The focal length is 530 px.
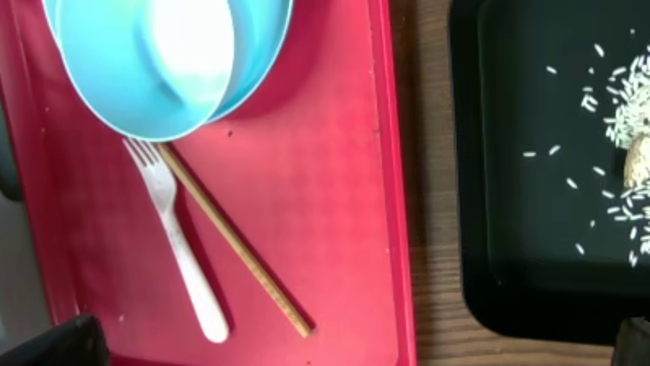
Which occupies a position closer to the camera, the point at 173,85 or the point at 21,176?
the point at 173,85

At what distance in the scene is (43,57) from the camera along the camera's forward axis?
1.285ft

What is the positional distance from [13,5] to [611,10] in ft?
1.303

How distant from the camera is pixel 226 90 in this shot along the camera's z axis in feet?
0.941

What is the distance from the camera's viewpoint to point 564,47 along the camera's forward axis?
257 millimetres

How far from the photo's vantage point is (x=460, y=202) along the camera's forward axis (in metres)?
0.271

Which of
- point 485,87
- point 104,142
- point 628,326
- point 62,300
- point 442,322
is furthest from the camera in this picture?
point 62,300

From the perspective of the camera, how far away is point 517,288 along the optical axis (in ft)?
0.989

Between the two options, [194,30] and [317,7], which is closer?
[317,7]

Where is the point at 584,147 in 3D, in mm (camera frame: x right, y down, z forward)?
(136, -19, 266)

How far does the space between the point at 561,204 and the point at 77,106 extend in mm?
335

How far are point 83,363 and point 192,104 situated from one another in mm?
270

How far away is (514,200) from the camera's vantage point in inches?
11.36

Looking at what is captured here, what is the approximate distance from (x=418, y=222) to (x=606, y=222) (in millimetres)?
103

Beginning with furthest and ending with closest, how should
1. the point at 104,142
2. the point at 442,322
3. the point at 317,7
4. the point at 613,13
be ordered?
the point at 104,142
the point at 442,322
the point at 317,7
the point at 613,13

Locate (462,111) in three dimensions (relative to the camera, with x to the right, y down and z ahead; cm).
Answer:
(7.3, -3.8, 27.5)

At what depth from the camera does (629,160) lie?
25.5cm

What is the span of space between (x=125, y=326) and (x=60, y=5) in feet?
0.821

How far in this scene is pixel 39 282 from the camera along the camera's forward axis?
1.434ft

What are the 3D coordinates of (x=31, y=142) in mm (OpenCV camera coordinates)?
(-222, -32, 412)

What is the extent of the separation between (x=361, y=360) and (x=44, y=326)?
260 mm

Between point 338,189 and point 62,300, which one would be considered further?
point 62,300

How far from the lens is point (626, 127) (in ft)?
0.837
